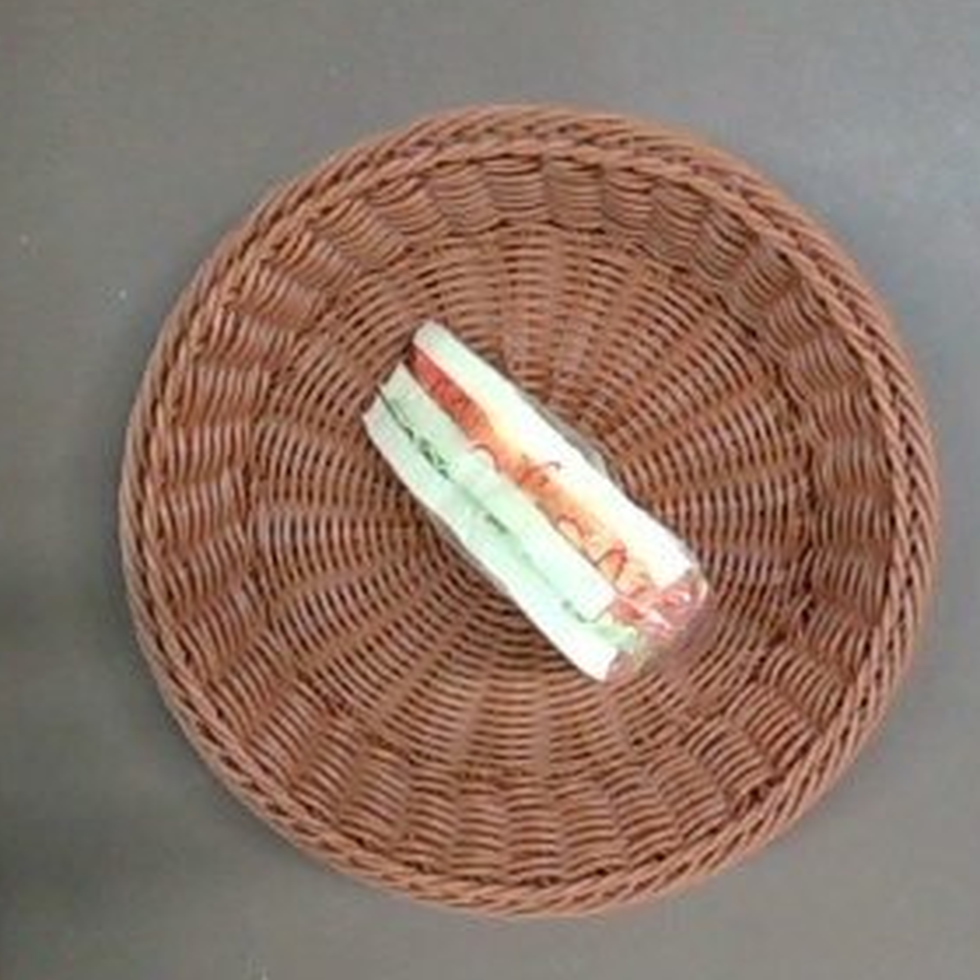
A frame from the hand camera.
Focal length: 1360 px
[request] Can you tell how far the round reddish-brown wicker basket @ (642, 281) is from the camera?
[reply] Approx. 50.9 centimeters.
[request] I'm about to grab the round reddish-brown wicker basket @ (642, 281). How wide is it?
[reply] Approx. 29.0 centimeters.
